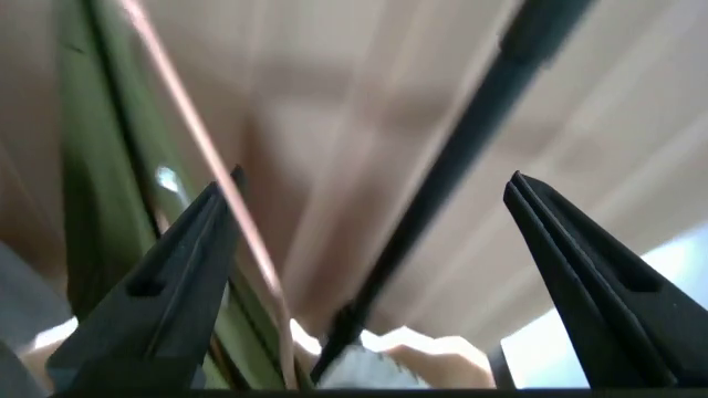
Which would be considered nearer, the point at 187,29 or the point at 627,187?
the point at 187,29

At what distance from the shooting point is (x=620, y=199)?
0.669 metres

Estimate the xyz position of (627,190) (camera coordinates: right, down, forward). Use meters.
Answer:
(0.499, -0.018, 0.652)

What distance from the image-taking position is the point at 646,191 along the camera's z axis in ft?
2.115

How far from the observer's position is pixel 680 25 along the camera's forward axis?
1.538ft

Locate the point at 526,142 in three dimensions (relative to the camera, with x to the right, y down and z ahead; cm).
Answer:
(29.4, -9.9, 61.3)

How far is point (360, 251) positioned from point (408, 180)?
0.721 feet

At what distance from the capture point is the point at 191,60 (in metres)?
0.397

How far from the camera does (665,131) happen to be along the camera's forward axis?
562 millimetres

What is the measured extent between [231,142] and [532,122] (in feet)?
1.530

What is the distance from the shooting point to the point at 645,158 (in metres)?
0.601

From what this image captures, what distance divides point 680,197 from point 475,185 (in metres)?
0.355

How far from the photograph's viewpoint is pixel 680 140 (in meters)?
0.566

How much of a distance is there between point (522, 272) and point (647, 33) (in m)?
0.572

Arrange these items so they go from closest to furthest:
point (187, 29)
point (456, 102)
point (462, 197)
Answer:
point (187, 29) → point (456, 102) → point (462, 197)

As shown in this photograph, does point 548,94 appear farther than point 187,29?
Yes

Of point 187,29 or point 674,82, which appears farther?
point 674,82

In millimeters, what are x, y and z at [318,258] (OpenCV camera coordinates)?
(-77, 124, 776)

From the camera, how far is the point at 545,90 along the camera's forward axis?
52.7 centimetres

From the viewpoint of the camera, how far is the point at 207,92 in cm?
43.6

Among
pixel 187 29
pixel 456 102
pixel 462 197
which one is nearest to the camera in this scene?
pixel 187 29

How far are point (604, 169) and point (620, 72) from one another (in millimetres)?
183

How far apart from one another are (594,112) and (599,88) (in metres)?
0.046
